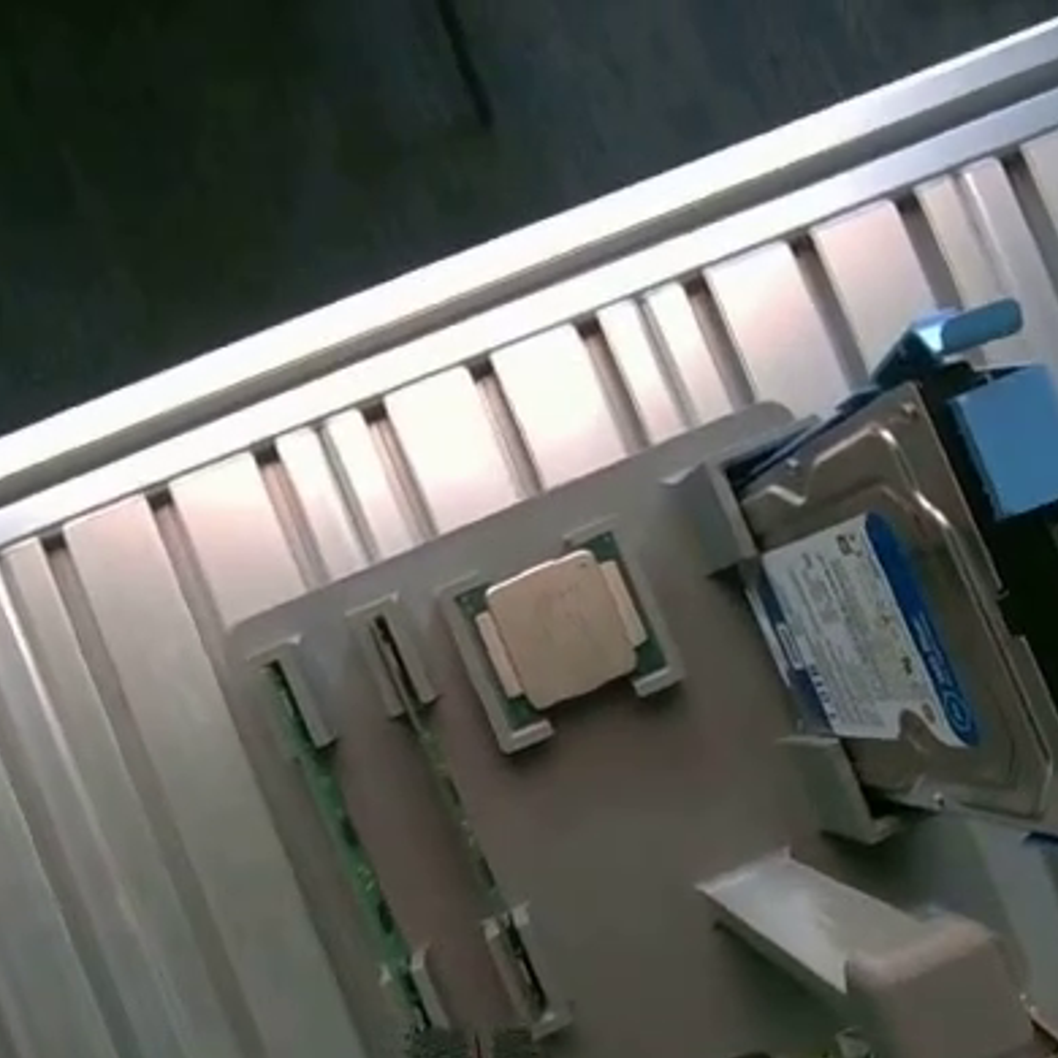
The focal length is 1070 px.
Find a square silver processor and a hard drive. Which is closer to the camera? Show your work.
Square silver processor: pixel (560, 625), depth ≈ 34.4 cm
Hard drive: pixel (945, 630), depth ≈ 23.5 cm
Compare the depths: 23.5 < 34.4
Closer to the camera: hard drive
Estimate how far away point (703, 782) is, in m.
0.36
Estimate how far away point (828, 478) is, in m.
0.26
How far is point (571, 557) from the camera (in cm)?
34.5
